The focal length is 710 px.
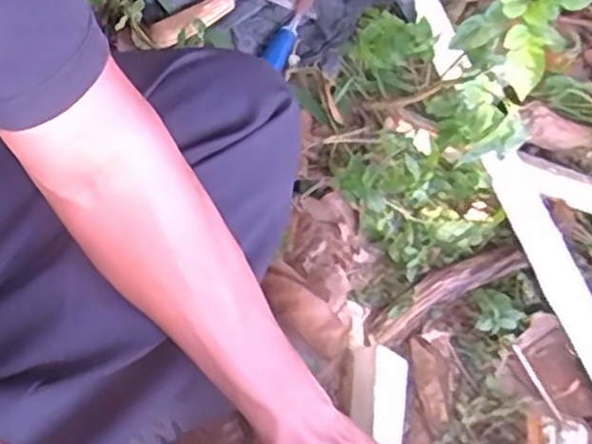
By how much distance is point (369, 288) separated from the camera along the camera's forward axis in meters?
0.70

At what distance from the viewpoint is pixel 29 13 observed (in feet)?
0.93

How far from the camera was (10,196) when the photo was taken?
16.91 inches

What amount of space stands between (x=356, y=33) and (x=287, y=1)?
0.08m

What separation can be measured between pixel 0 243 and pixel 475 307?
44.8cm

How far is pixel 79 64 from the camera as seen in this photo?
310 mm

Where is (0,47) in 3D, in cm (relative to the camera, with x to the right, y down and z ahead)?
(-12.6, -7.4, 28.1)

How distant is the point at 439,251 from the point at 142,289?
394 mm

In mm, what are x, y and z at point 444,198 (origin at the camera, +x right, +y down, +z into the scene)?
(132, -26, 742)

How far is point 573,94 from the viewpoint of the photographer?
790 millimetres

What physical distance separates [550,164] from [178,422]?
45.7 cm

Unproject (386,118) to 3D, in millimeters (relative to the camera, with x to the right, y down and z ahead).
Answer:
(82, -103, 737)

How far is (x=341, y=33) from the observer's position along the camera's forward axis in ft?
2.45

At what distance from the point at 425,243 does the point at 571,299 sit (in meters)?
0.13

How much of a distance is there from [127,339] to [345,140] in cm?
34.1

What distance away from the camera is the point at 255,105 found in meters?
0.46

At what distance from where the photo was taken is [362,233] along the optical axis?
71.5 cm

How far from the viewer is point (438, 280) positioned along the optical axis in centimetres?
70.8
